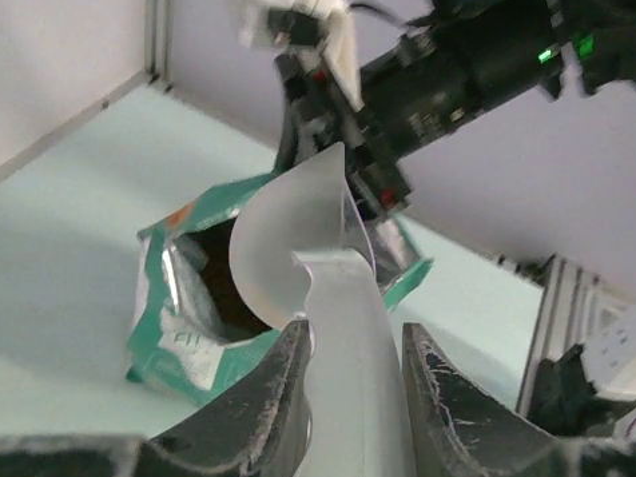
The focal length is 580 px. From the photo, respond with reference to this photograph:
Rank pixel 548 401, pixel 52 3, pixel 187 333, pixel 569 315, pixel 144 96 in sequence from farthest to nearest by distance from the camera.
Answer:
pixel 144 96 → pixel 569 315 → pixel 52 3 → pixel 548 401 → pixel 187 333

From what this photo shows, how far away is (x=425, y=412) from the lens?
93mm

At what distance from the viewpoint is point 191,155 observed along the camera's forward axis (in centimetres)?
86.6

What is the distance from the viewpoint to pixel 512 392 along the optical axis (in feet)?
2.359

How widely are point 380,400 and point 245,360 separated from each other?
317 millimetres

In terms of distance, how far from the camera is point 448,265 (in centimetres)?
84.3

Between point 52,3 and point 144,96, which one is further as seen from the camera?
point 144,96

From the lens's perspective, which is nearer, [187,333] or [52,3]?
[187,333]

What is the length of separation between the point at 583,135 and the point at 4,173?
764 mm

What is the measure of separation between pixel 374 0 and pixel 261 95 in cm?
26.5

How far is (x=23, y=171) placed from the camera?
30.51 inches

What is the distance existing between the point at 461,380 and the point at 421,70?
0.241 meters

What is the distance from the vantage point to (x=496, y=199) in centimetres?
89.3

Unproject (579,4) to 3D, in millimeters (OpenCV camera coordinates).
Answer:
(128, -115, 275)

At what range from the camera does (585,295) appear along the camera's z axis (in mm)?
863

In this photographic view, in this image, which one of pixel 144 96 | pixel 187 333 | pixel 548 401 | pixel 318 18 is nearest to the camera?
pixel 318 18

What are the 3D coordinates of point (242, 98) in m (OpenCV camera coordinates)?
(-0.123, -0.233, 0.985)

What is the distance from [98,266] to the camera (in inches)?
27.80

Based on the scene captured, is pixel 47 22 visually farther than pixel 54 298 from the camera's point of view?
Yes

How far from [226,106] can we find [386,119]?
2.427 ft

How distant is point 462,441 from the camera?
0.073 metres

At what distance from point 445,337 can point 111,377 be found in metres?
0.410

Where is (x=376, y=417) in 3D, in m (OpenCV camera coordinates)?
(0.012, 0.038, 0.118)
